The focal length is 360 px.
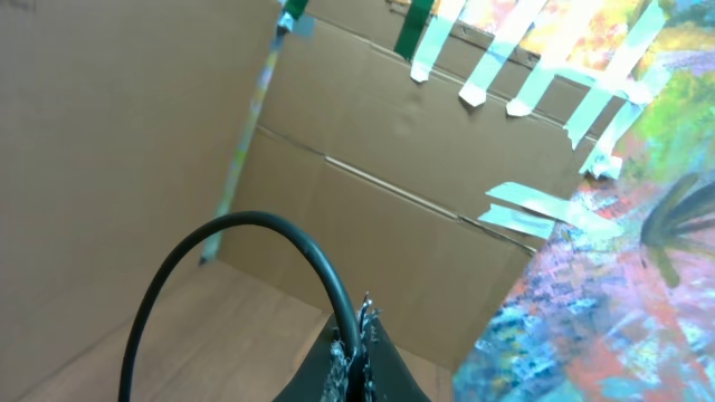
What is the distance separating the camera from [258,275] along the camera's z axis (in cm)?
111.3

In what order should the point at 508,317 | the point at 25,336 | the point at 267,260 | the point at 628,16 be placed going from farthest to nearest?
the point at 267,260 → the point at 508,317 → the point at 628,16 → the point at 25,336

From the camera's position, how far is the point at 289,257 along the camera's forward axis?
1.074 meters

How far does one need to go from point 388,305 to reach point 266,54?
2.491ft

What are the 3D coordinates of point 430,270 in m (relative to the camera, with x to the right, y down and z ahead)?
(0.198, 0.191, 1.002)

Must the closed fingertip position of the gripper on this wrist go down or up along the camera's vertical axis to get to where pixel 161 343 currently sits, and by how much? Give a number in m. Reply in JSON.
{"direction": "down", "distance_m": 0.277}

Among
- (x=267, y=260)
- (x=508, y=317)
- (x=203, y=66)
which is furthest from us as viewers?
(x=267, y=260)

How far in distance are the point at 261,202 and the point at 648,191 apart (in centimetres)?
98.1

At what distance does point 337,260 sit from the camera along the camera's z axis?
104.7cm

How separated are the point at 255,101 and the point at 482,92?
0.573 m

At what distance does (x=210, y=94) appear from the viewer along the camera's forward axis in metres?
0.747

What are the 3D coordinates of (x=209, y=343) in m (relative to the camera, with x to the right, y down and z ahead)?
(-0.346, 0.329, 0.835)

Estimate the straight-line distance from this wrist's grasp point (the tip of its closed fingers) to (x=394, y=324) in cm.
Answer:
103.7

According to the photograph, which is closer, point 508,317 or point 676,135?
point 676,135

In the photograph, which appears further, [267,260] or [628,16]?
[267,260]

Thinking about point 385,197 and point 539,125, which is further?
point 385,197

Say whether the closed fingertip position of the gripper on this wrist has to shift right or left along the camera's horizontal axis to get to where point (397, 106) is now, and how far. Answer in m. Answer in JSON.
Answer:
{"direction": "right", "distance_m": 0.095}

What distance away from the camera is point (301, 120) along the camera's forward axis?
0.954 m

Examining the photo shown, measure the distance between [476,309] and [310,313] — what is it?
476 mm

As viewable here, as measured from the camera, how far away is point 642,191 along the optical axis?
850 millimetres

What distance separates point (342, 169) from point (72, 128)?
23.49 inches

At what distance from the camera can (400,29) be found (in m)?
0.850

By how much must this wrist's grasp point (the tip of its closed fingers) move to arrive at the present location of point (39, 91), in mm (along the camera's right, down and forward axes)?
(-368, -161, 320)

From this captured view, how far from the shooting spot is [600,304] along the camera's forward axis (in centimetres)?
94.8

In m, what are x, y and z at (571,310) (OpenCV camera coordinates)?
(0.571, 0.295, 0.968)

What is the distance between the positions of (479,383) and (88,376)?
98.3cm

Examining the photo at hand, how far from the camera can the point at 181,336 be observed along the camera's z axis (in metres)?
0.823
